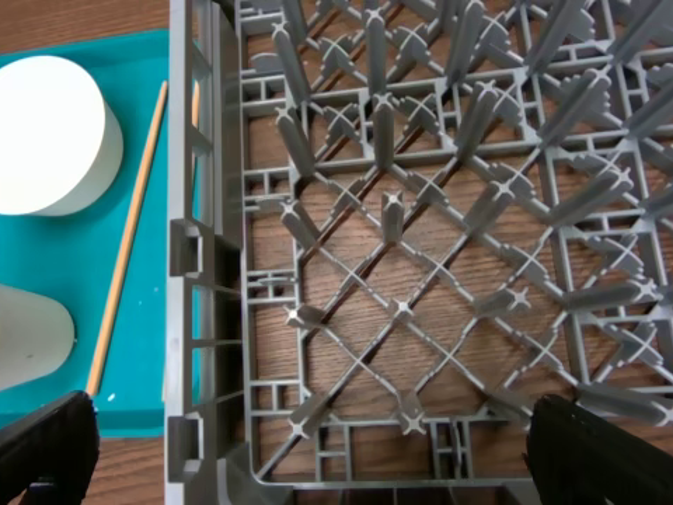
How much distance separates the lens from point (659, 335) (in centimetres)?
27.8

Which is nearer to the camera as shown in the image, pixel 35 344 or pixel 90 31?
pixel 35 344

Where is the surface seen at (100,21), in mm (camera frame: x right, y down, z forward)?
(-202, -198, 375)

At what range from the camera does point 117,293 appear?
12.69 inches

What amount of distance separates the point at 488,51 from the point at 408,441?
26.7 cm

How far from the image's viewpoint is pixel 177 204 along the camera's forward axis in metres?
0.228

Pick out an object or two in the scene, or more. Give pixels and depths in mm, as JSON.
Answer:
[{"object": "dish rack", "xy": [429, 211], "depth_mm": 312}]

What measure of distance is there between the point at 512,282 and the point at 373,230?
0.094 m

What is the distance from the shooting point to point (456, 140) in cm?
29.3

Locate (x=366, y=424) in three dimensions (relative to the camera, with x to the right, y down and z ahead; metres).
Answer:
(0.018, 0.104, 0.277)

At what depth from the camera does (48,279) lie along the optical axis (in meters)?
0.332

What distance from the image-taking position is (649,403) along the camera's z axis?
0.667 feet

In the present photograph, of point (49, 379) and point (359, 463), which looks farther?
point (49, 379)

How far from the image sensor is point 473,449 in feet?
0.921

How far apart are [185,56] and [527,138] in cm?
21.8

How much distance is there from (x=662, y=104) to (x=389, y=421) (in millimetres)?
237

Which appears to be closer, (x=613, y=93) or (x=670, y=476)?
(x=670, y=476)

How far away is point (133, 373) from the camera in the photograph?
31.2cm
